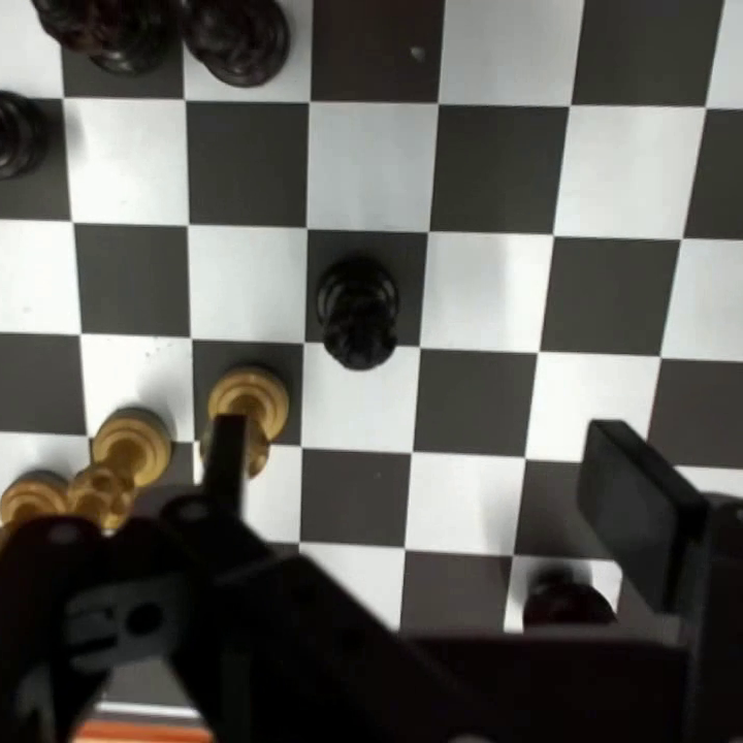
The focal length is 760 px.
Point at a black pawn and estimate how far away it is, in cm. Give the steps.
Position in the image: (358, 292)
Edge pixels: (317, 314), (396, 314)
Apparent size = 396 − 317 = 79 px
Actual size ≈ 2.6 cm
Distance from the camera = focal length × actual size / apparent size = 760 × 2.6 / 79 = 25.0 cm
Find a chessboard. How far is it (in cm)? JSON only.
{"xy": [546, 151], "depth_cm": 23.7}
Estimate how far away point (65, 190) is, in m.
0.254
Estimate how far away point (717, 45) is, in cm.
22.4
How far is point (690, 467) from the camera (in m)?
0.266
